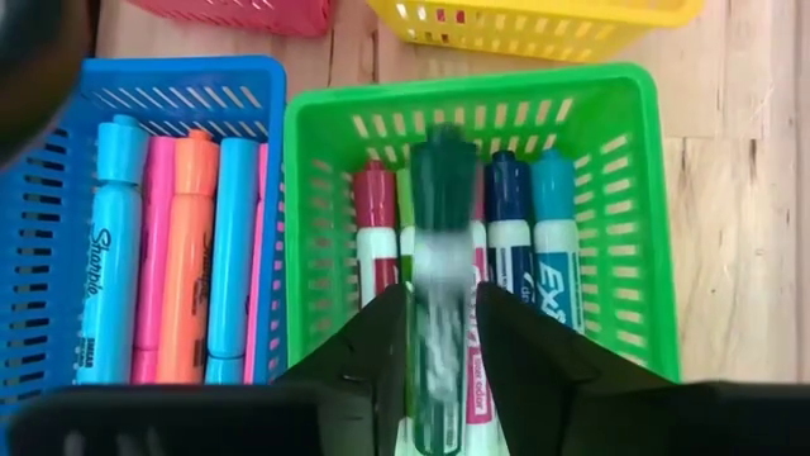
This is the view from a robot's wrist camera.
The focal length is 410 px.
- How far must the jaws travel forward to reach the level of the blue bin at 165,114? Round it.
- 8 cm
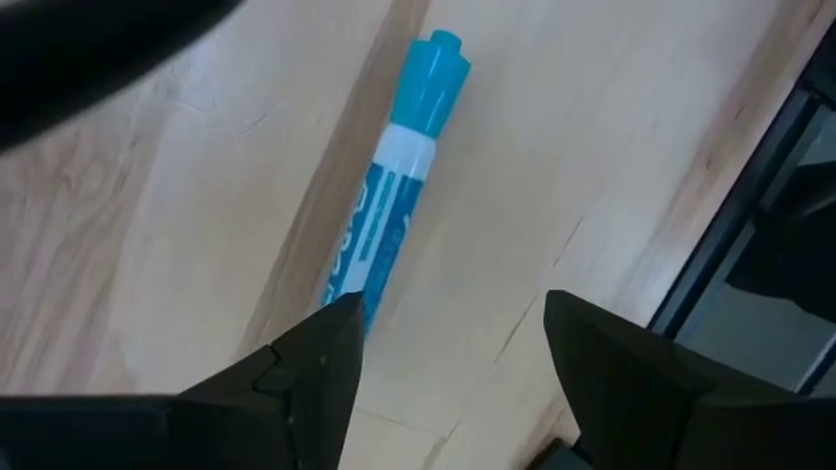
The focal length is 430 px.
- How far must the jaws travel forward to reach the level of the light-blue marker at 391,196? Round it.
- 3 cm
